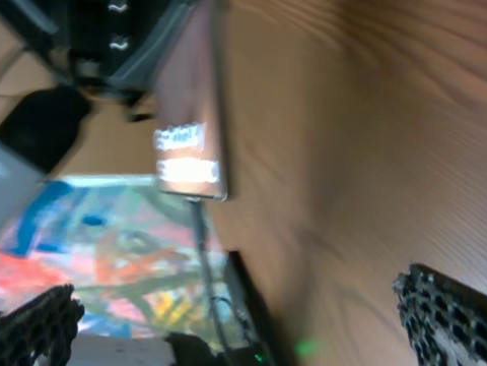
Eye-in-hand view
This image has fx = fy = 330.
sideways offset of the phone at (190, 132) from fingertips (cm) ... 1.8 to the left
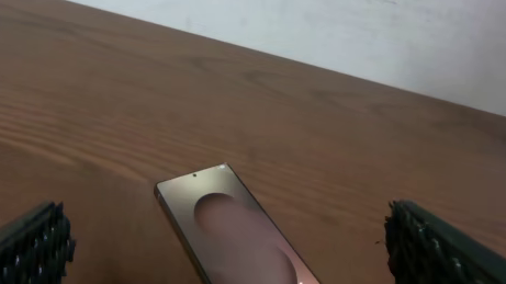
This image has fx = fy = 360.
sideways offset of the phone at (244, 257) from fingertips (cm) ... 1.4 to the right
